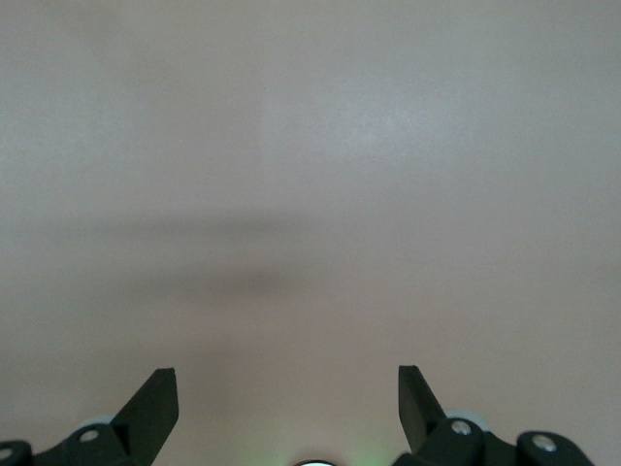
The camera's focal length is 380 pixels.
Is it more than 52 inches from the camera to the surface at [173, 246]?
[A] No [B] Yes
[A]
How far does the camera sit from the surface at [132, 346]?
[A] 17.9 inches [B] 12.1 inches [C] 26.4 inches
[C]
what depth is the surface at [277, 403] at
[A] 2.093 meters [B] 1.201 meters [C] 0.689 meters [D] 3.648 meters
[C]
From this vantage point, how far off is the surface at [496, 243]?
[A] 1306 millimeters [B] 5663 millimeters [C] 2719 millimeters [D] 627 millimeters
[D]
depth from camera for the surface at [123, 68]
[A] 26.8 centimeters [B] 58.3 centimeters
[B]
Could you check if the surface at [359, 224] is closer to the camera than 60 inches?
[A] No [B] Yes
[B]
